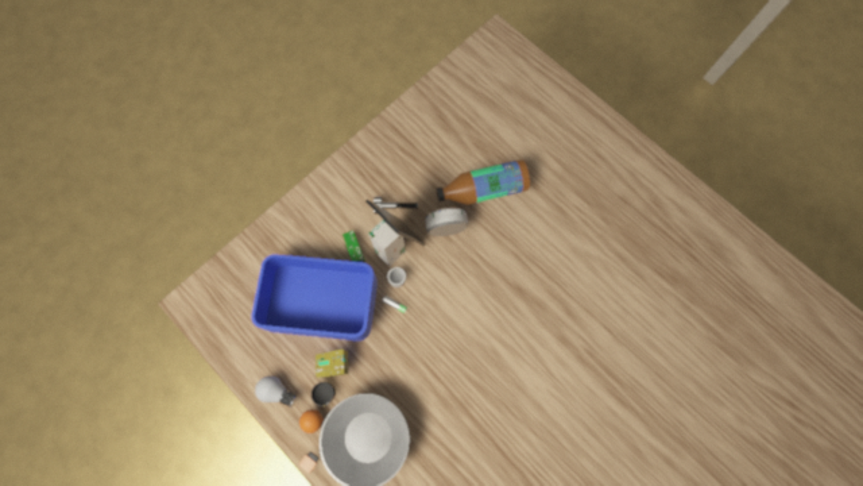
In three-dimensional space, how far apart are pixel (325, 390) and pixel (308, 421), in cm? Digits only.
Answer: 7
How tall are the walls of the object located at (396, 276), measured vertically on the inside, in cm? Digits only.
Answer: 3
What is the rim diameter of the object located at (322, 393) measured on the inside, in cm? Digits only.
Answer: 4
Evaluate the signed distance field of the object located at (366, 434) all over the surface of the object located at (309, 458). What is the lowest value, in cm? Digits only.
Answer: 4
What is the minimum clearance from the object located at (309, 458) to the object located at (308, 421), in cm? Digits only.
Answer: 3
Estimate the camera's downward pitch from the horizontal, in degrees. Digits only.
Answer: 74
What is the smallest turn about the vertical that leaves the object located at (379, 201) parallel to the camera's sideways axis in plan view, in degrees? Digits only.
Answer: 1
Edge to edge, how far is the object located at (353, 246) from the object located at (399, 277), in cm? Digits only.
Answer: 6
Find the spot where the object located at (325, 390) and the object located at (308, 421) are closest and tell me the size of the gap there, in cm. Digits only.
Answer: 1
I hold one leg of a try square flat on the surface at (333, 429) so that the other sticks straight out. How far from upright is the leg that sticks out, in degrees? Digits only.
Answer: 61
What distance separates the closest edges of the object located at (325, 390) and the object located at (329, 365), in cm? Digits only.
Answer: 1
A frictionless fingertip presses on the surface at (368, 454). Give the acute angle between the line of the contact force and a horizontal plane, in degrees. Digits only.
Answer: 89
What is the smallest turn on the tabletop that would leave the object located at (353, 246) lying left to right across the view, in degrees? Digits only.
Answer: 68
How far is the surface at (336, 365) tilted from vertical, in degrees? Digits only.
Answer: 51
